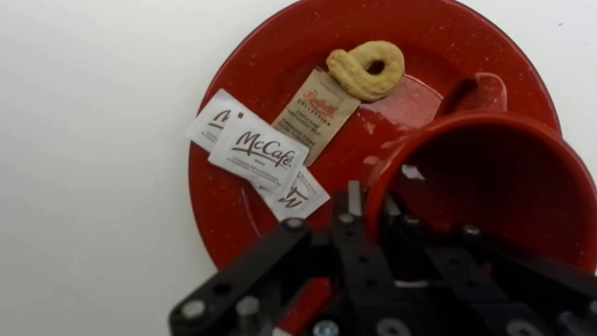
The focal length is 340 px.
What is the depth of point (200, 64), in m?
0.265
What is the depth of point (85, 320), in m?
0.278
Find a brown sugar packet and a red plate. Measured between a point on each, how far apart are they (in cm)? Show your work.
Brown sugar packet: at (321, 111), depth ≈ 26.2 cm
Red plate: at (261, 51), depth ≈ 24.6 cm
Offset across the image ≈ 6.0 cm
Depth offset = 26.2 − 24.6 = 1.6 cm
Distance = √(offset across the image² + depth offset²) = √(6.0² + 1.6²) = 6.2 cm
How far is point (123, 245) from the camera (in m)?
0.274
